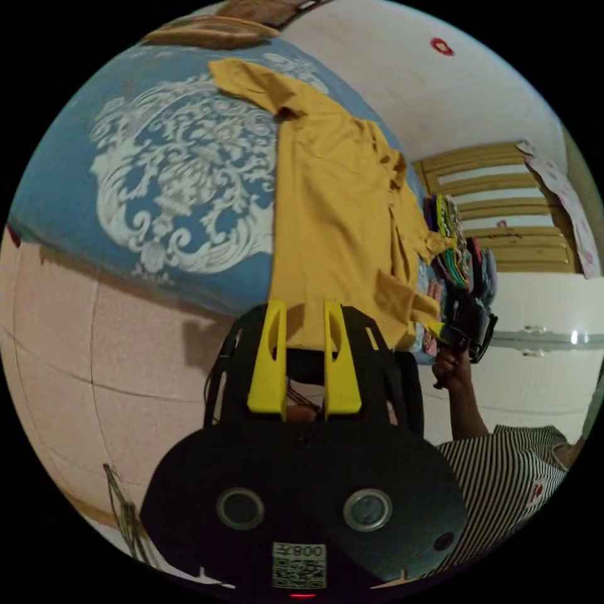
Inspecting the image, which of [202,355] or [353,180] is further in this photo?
[202,355]

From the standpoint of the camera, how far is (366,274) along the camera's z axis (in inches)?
14.95

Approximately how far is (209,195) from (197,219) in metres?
0.04

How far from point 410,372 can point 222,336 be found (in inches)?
32.24

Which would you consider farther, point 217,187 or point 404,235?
point 404,235

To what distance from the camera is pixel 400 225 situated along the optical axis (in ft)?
1.73

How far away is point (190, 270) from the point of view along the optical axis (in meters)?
0.19

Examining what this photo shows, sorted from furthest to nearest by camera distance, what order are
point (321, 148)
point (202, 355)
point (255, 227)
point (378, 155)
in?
1. point (202, 355)
2. point (378, 155)
3. point (321, 148)
4. point (255, 227)

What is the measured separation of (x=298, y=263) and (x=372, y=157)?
1.736 ft

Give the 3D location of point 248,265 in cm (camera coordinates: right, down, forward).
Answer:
(-7.5, -5.6, 22.4)

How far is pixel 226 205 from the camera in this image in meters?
0.20

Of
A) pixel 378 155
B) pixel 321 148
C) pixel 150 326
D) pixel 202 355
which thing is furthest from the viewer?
pixel 202 355

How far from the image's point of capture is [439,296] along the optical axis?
0.83m

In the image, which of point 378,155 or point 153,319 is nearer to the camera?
point 378,155

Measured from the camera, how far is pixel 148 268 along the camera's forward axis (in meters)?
0.16

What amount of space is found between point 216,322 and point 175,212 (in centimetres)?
69.4

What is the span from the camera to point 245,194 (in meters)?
0.21

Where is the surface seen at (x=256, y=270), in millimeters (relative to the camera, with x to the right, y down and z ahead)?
(-66, -51, 233)

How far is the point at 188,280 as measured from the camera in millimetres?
202

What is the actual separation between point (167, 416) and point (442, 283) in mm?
1844

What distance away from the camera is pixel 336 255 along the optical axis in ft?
1.08

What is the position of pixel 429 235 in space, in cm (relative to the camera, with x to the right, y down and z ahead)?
(64.9, -37.7, 74.3)

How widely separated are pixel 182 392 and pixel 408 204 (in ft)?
4.36
